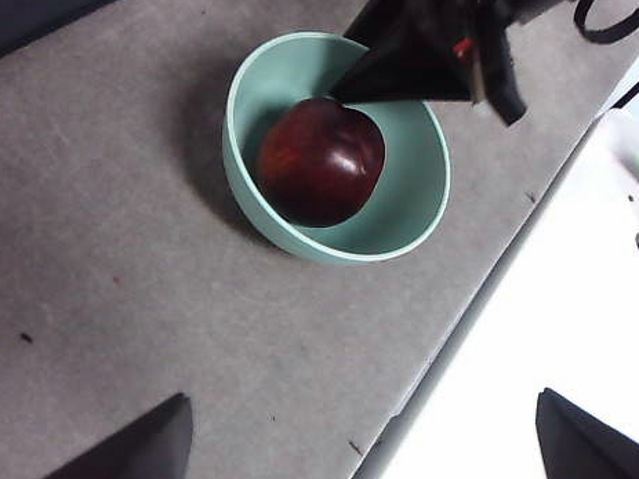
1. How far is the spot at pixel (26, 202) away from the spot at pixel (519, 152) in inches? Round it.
Straight line: 12 in.
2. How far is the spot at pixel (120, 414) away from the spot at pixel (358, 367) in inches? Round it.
Straight line: 5 in.
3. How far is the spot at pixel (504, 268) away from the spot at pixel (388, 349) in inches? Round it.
Straight line: 4 in.
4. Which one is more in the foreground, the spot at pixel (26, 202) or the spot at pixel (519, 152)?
The spot at pixel (26, 202) is the nearer one.
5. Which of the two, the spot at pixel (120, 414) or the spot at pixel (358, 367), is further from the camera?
The spot at pixel (358, 367), I'd say.
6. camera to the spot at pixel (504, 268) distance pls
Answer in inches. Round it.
Somewhere near 16 in.
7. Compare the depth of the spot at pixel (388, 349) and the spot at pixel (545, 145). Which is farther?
I think the spot at pixel (545, 145).
